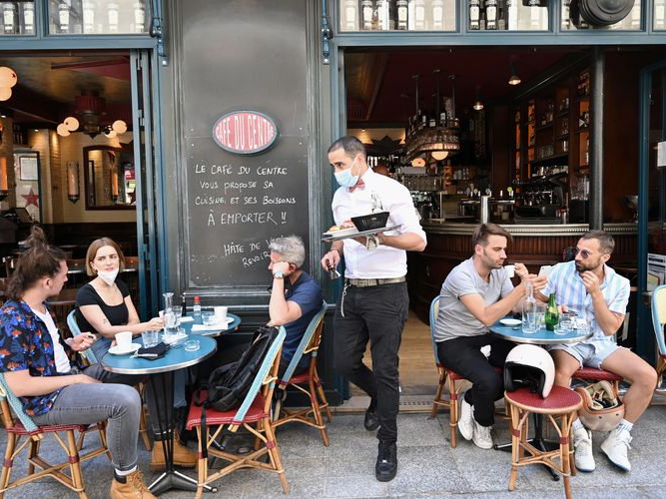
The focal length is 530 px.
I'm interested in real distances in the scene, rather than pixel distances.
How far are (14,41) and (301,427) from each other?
348cm

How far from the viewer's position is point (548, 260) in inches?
216

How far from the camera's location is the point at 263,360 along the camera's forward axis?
276cm

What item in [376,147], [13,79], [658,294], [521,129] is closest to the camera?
[658,294]

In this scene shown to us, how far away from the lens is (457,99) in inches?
405

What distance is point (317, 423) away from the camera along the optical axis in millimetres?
3481

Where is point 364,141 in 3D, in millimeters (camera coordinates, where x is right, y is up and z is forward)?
(778, 2636, 12856)

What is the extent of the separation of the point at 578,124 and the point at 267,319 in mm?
6261

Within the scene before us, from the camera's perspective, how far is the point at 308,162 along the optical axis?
3878 millimetres

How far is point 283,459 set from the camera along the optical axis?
327cm

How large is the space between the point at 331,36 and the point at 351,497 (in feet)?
9.97

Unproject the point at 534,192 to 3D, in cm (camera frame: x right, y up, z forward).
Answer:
(334, 95, 874)

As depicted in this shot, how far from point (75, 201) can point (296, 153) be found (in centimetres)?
978

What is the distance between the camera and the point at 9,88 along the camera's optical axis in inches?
247

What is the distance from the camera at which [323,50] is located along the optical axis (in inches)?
151

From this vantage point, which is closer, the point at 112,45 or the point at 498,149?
the point at 112,45

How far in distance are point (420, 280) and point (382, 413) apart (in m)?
4.30

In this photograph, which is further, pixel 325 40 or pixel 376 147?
pixel 376 147

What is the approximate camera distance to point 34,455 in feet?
9.73

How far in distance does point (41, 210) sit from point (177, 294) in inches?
354

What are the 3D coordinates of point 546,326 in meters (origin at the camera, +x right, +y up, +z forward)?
(1.29, -0.47, 3.18)

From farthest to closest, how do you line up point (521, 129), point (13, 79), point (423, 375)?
point (521, 129) > point (13, 79) > point (423, 375)

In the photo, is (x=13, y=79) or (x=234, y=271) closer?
(x=234, y=271)
